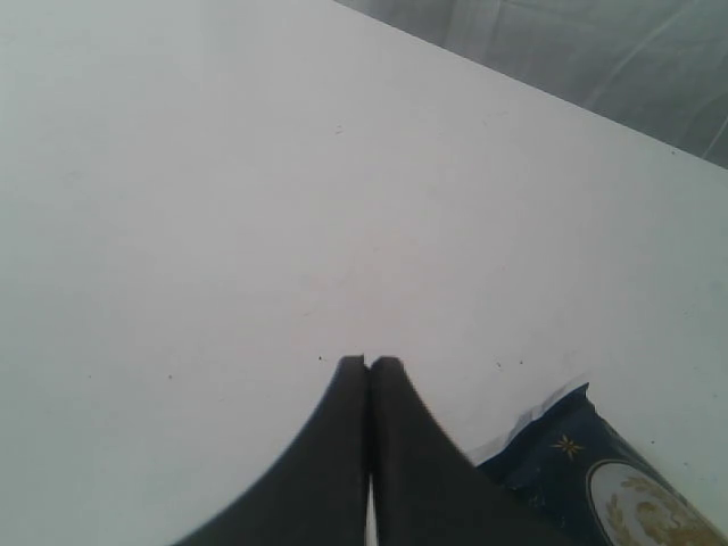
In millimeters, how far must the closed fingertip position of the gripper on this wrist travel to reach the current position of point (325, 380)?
182

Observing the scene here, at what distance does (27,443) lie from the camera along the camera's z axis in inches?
9.40

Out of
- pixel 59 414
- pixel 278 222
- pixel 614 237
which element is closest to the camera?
pixel 59 414

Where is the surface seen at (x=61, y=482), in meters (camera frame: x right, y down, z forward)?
(-0.122, 0.096, 0.230)

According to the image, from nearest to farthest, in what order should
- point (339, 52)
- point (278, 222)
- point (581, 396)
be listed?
point (581, 396), point (278, 222), point (339, 52)

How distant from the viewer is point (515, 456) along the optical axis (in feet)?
0.85

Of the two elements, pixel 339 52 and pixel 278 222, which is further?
pixel 339 52

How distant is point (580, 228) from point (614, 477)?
26.4cm

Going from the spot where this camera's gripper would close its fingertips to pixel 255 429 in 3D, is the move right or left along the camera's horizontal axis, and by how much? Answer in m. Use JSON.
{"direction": "left", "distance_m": 0.052}

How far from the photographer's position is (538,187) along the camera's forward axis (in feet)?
1.68

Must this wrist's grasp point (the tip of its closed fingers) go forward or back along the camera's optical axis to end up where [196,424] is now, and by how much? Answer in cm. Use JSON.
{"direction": "forward", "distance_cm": 14.1}

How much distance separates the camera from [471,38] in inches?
32.31

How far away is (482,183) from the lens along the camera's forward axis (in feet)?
1.62

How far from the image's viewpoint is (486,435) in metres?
0.29

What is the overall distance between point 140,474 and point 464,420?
0.16m

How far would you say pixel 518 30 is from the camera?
785 mm

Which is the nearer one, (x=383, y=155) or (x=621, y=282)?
(x=621, y=282)

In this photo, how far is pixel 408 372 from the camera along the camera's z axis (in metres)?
0.31

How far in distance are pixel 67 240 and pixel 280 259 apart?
0.12 meters

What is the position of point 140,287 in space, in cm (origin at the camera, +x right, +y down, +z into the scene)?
(-12.3, 2.2, 31.4)

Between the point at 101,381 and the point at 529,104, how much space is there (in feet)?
1.81

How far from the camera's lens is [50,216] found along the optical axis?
1.111ft

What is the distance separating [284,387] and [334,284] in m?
0.08

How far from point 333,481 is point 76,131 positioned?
1.343 feet

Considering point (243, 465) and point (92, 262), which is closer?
point (243, 465)

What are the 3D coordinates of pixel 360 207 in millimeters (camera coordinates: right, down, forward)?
(-1, -31, 423)

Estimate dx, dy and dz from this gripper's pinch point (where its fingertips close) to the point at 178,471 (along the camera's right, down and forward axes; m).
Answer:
(-0.081, 0.064, 0.124)
